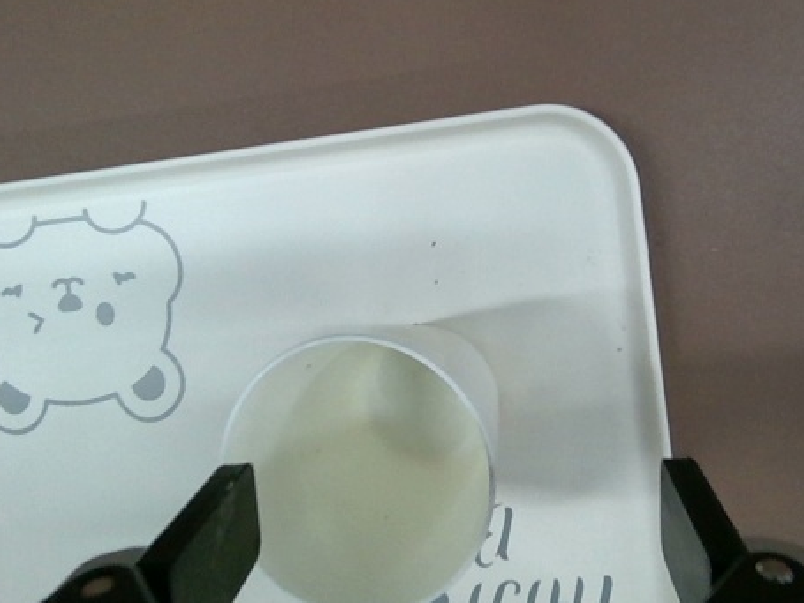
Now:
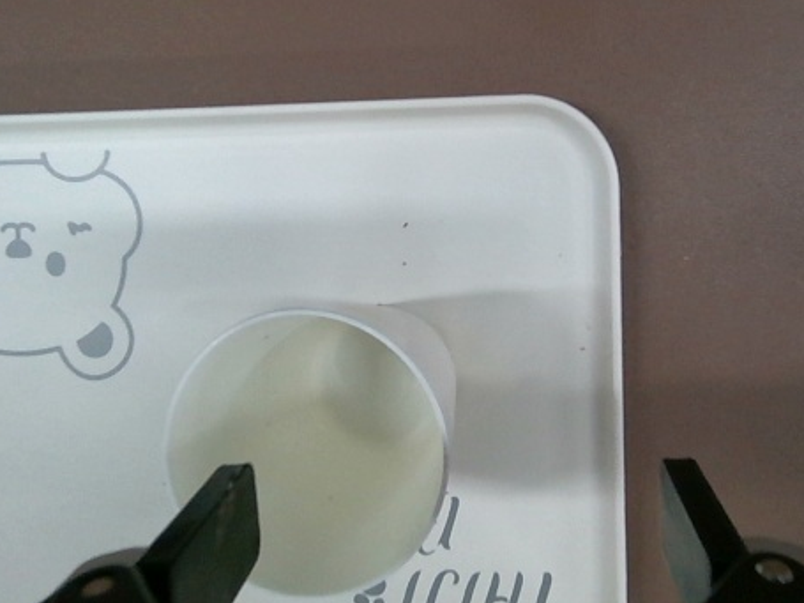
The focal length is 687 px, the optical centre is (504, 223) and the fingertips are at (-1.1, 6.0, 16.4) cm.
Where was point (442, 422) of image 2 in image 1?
[485, 434]
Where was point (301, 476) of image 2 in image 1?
[354, 499]
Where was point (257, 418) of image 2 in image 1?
[307, 446]
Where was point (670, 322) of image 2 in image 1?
[705, 315]
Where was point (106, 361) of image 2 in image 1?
[161, 403]
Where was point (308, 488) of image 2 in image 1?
[362, 510]
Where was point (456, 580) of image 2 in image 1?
[518, 590]
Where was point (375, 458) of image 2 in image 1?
[426, 476]
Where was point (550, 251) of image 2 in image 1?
[578, 256]
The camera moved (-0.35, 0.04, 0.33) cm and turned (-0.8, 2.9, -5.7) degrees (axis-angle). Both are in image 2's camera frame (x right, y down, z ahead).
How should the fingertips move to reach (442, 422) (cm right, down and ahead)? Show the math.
Same point in image 1: (485, 434)
Lens distortion: small
Corrected for the turn = (485, 434) rotated by (0.8, -2.9, 5.7) degrees = (430, 420)
Disparity in x = 430 − 442 = -12 px
Pixels from centre = 430 − 504 = -74 px
Depth = (focal length × move right − pixels from centre × move ahead) / disparity = (687 × (-0.35) − (-74) × 0.33) / (-12) = (-240.45 − (-24.42)) / (-12) = -216.03 / (-12) = 18.0 cm
Right of the camera = (x − centre x) × depth / focal length = (442 − 504) × 18.0 / 687 = -1.6 cm
Down from the camera = (y − centre y) × depth / focal length = (422 − 223) × 18.0 / 687 = 5.2 cm
From the fingertips = (right, down, depth) − fingertips = (-1.6, 5.2, 18.0) − (-1.1, 6.0, 16.4) = (-0.5, -0.8, 1.6) cm
Between the fingers? no
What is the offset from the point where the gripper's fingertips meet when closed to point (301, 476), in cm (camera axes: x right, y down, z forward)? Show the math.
Same point in image 1: (354, 499)
Lens distortion: small
Corrected for the turn = (354, 499) rotated by (0.8, -2.9, 5.7) degrees = (292, 473)
Disparity in x = 292 − 301 = -9 px, too small to triangulate
Depth ≈ 22.4 cm
Right of the camera = (x − centre x) × depth / focal length = (301 − 504) × 22.4 / 687 = -6.6 cm
Down from the camera = (y − centre y) × depth / focal length = (476 − 223) × 22.4 / 687 = 8.2 cm
From the fingertips = (right, down, depth) − fingertips = (-6.6, 8.2, 22.4) − (-1.1, 6.0, 16.4) = (-5.5, 2.2, 6.0) cm
Between the fingers? no
